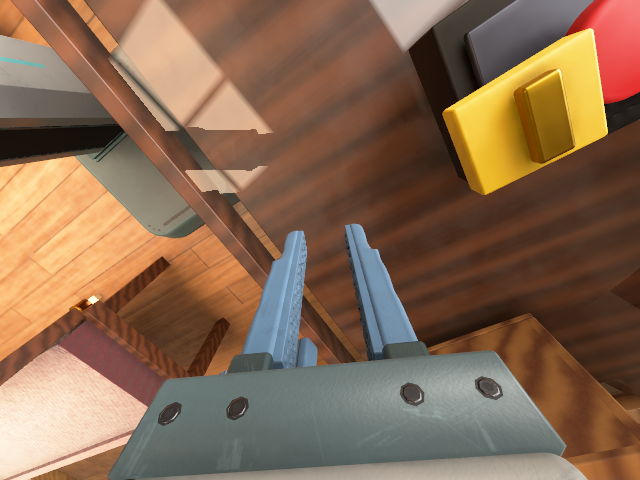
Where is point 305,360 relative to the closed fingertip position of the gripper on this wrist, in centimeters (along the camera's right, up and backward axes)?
(-1.5, -9.3, -2.1)

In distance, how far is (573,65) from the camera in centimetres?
11.0

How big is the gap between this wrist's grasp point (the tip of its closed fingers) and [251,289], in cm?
128.1

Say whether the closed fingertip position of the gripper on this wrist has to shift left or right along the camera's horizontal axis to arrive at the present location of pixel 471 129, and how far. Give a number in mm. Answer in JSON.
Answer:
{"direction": "right", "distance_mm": 71}

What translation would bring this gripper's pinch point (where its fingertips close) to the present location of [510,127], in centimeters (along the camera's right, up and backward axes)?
(9.0, 5.4, 4.6)

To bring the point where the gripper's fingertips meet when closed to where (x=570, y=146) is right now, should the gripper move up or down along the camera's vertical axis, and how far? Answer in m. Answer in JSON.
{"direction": "up", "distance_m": 0.043}

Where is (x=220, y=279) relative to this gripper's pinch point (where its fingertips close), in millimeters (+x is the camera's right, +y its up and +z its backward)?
(-541, -214, -1176)

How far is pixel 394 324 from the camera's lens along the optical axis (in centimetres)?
8.1

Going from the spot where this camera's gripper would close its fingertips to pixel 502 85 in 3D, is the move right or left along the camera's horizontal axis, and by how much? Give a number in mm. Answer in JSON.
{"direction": "right", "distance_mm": 80}

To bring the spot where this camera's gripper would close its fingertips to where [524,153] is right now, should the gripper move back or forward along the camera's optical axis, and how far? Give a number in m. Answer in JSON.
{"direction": "back", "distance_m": 0.041}

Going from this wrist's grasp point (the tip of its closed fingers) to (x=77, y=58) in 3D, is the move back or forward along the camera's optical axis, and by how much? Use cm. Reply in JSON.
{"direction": "forward", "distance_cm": 6.2}

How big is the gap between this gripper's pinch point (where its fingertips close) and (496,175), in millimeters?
103

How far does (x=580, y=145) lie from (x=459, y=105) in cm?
6.4

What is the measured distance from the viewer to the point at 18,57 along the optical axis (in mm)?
484

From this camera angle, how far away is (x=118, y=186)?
0.87 metres

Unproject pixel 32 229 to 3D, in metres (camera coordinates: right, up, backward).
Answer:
(-1.469, 0.054, -1.272)

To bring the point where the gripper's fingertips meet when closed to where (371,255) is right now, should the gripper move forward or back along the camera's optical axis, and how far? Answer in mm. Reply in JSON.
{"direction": "back", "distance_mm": 45}

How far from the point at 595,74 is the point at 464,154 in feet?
0.19

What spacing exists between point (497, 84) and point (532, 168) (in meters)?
0.05

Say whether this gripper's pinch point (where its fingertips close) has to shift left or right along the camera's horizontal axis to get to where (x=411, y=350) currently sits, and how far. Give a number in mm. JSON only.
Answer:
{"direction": "right", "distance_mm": 22}
